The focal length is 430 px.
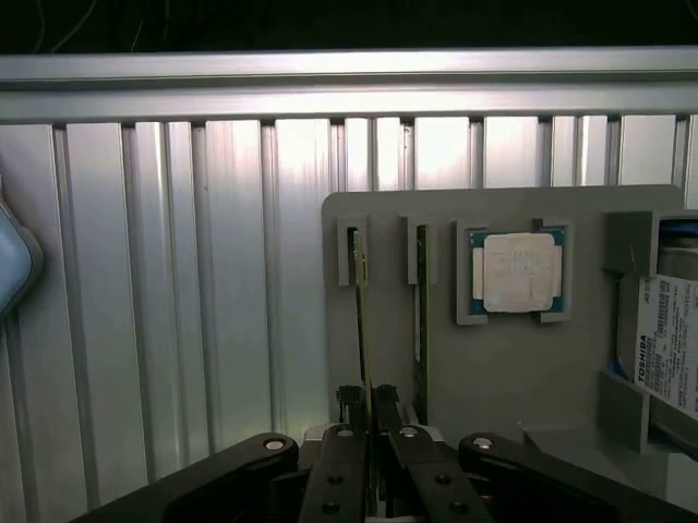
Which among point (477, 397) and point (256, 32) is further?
point (256, 32)

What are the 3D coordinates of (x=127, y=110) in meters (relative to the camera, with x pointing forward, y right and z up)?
(0.240, -0.125, 0.088)

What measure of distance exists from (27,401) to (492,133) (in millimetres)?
317

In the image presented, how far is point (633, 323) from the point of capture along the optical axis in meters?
0.222

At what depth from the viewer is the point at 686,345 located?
0.188 meters

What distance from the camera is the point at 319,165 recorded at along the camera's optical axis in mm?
243

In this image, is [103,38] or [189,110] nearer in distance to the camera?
[189,110]

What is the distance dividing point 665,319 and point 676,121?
0.401 ft

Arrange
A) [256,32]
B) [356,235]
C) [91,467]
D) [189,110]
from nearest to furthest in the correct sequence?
1. [356,235]
2. [189,110]
3. [91,467]
4. [256,32]

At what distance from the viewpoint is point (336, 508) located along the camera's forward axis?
7.7 centimetres

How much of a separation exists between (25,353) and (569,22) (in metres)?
1.204

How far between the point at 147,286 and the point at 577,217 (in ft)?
0.813

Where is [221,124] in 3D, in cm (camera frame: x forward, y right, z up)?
(24.2, -7.1, 8.0)

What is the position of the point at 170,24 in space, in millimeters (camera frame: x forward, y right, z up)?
(1015, -424, 580)

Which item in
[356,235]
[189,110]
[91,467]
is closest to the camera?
[356,235]

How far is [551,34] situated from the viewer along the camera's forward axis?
996 mm

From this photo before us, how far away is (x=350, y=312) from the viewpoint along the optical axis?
0.781ft

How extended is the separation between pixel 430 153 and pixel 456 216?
0.039 m

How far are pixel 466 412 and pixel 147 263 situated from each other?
0.668 ft

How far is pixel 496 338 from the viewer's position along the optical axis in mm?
240

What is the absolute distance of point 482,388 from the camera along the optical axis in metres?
0.244

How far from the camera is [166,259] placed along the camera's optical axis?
9.81 inches
